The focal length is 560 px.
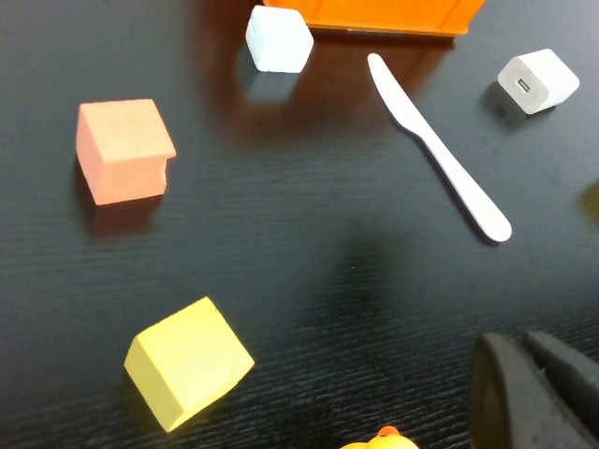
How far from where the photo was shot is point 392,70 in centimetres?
46.5

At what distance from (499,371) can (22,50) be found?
1.105ft

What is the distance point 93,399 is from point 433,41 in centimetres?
42.1

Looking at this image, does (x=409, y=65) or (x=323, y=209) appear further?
(x=409, y=65)

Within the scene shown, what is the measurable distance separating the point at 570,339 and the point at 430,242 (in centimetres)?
10.9

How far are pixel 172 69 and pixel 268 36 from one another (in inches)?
2.77

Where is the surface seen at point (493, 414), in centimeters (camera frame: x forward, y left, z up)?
(9.5, -3.3, -3.1)

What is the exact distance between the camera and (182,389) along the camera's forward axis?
22.3 cm

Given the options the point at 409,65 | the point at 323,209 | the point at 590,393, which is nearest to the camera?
the point at 590,393

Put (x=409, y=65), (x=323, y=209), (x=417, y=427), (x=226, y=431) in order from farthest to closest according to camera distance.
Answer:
(x=409, y=65), (x=323, y=209), (x=417, y=427), (x=226, y=431)

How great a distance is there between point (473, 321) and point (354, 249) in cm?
8.5

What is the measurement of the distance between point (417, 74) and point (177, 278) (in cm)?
29.2

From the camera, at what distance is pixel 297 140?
37.9 centimetres

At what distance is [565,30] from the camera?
0.63 metres

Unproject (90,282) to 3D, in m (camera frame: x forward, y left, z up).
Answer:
(0.273, 0.099, -0.024)

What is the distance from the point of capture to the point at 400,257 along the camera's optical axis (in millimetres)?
354

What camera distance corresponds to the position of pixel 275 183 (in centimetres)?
35.1

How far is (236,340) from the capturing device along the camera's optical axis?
24.3 centimetres

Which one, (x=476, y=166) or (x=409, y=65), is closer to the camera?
(x=476, y=166)

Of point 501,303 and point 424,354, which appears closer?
point 424,354

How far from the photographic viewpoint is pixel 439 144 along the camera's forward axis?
0.43 m

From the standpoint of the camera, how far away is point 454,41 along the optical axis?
0.53 meters

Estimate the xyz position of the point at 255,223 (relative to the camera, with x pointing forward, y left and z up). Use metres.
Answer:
(0.328, 0.024, 0.006)
